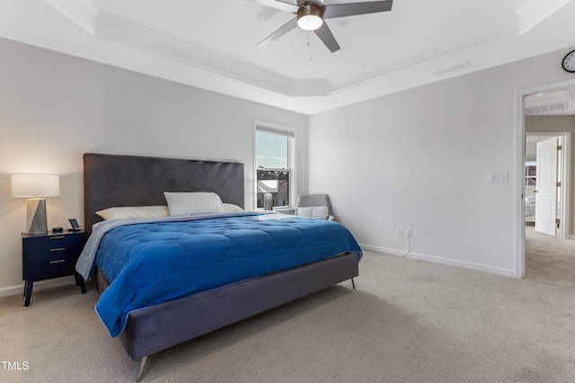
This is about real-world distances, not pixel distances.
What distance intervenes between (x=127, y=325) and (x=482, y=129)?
4097mm

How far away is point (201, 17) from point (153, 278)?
2.46m

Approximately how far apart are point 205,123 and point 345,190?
2593 millimetres

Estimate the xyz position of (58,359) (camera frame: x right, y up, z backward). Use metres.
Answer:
(-1.42, -1.04, -1.73)

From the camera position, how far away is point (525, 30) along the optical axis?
2.63m

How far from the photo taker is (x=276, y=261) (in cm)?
219

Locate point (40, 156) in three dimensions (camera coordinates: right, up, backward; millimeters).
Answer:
(-2554, 358, -2898)

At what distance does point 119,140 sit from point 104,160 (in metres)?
0.32

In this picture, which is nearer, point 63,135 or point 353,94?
point 63,135

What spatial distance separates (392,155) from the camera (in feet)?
14.2

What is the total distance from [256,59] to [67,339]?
135 inches

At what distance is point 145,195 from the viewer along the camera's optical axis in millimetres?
3469

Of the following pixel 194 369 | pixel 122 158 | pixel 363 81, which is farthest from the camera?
pixel 363 81

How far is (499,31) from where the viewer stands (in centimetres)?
278

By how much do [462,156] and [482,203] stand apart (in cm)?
64

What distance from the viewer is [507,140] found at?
327 cm

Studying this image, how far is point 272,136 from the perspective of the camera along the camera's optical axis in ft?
16.8

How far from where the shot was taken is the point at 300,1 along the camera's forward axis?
2184 mm

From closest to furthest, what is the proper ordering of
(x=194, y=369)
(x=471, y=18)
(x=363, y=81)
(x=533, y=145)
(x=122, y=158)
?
1. (x=194, y=369)
2. (x=471, y=18)
3. (x=122, y=158)
4. (x=363, y=81)
5. (x=533, y=145)

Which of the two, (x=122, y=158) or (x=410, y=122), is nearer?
(x=122, y=158)

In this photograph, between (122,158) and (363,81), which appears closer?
(122,158)

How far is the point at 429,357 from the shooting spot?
1733 mm

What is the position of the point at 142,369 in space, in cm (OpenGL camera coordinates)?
(-81, -99, -156)
